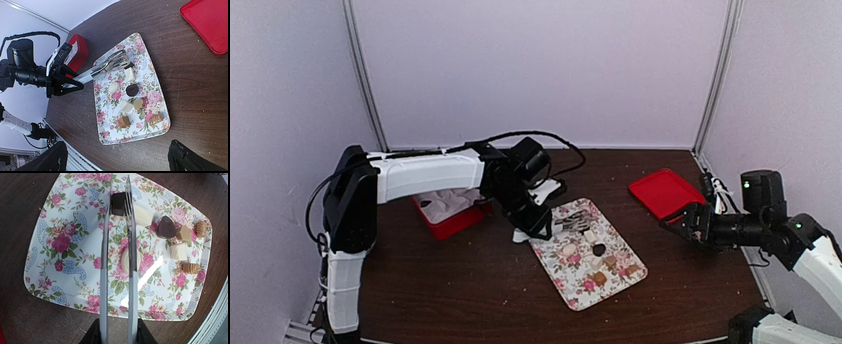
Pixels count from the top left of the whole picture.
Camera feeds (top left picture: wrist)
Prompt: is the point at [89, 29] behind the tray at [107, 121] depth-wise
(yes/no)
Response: Yes.

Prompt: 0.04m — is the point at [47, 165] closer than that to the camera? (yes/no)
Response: No.

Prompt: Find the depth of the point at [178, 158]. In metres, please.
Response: 0.073m.

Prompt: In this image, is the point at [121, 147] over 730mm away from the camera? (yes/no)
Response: No.

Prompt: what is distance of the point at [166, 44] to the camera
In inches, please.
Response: 11.2in.

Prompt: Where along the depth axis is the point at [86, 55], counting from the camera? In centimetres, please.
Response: 52.0cm.

